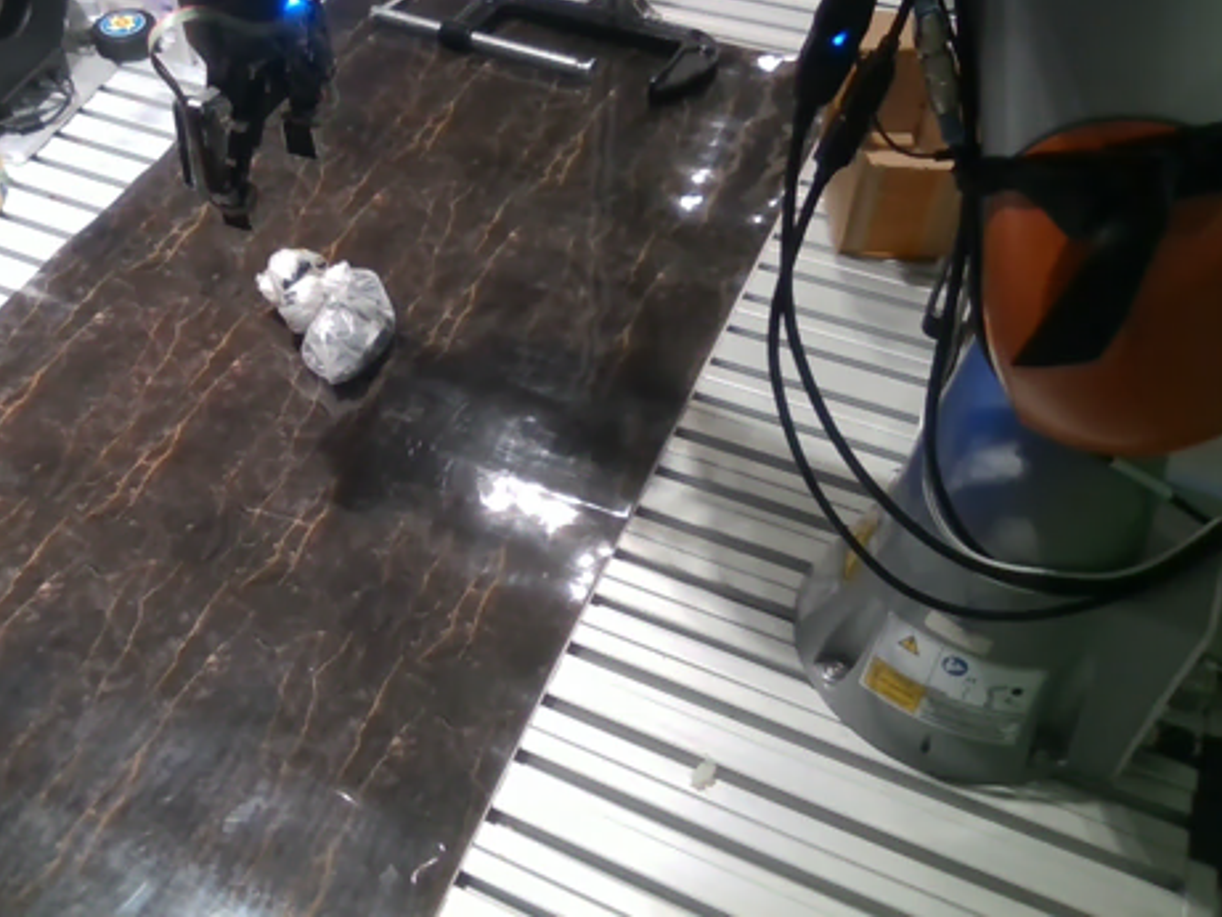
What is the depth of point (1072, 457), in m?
0.508
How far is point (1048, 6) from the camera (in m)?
0.452
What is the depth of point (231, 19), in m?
0.701
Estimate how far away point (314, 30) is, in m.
0.797
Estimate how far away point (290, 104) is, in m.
0.833
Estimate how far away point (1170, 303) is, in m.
0.460
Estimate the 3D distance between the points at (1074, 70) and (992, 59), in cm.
3.5
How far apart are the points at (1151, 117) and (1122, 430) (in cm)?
12.3
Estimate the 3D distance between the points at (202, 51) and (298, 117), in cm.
12.2
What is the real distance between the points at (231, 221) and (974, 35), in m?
0.460
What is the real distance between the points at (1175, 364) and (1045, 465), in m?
0.070
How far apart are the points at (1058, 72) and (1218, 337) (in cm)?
11.7
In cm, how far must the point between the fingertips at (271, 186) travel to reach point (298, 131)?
4.7
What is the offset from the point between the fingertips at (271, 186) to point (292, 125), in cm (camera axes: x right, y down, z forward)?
1.3, -4.5, 1.2
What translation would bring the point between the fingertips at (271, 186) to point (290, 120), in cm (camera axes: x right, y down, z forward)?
1.1, -4.8, 1.0
